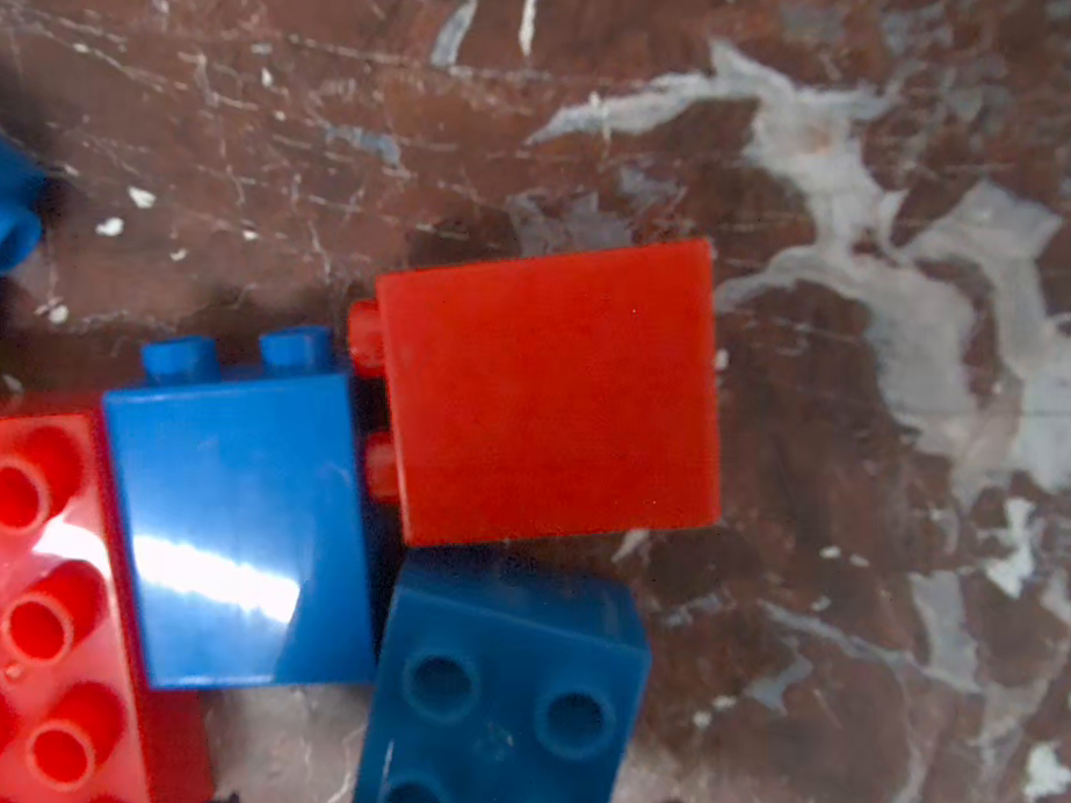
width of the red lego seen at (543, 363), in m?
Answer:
The width across the red lego seen at (543, 363) works out to 0.038 m.
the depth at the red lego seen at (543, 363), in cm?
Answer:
The z-distance from the camera to the red lego seen at (543, 363) is 9.2 cm.
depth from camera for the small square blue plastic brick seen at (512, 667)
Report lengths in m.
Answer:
The small square blue plastic brick seen at (512, 667) sits 0.096 m from the camera.
